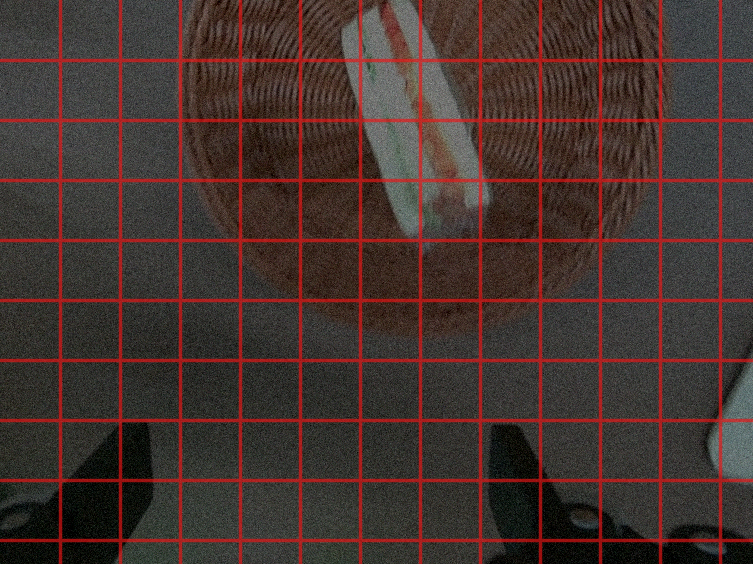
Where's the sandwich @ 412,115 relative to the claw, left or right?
right
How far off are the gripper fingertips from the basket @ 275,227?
about 0.254 meters
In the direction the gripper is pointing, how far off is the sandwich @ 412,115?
about 0.163 meters
